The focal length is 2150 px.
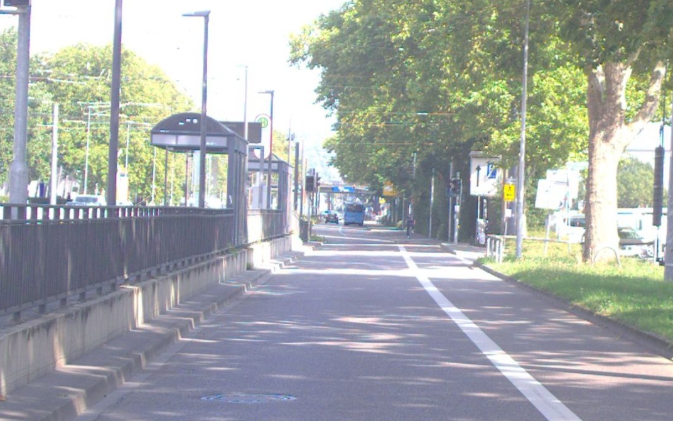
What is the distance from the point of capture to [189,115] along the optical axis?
154 feet

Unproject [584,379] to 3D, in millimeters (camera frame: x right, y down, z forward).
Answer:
(2255, 1529, 19526)

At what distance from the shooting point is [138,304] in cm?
2373

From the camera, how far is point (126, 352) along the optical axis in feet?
68.2

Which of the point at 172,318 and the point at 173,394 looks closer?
the point at 173,394

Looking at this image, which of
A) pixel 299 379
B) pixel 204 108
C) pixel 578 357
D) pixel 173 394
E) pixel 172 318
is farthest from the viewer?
pixel 204 108

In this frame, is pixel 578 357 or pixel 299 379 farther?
pixel 578 357

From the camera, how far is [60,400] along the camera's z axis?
51.2 ft

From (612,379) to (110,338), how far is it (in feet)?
16.5

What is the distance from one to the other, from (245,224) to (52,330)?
27562 mm

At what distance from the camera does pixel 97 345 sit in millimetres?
20044

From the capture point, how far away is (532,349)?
77.3ft

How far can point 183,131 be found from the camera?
47214 millimetres

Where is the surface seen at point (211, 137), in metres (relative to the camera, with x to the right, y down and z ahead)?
(-2.74, -1.58, 47.17)

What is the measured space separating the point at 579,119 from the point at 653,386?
199 ft

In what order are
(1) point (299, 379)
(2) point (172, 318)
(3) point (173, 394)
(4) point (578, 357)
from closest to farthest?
(3) point (173, 394) < (1) point (299, 379) < (4) point (578, 357) < (2) point (172, 318)

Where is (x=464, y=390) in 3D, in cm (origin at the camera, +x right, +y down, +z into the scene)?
(109, 152, 1825)

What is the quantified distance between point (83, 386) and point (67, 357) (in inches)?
51.9

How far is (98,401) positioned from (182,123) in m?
31.0

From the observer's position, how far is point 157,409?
54.4ft

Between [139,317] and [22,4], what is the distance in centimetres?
586

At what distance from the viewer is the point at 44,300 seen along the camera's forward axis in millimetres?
17797
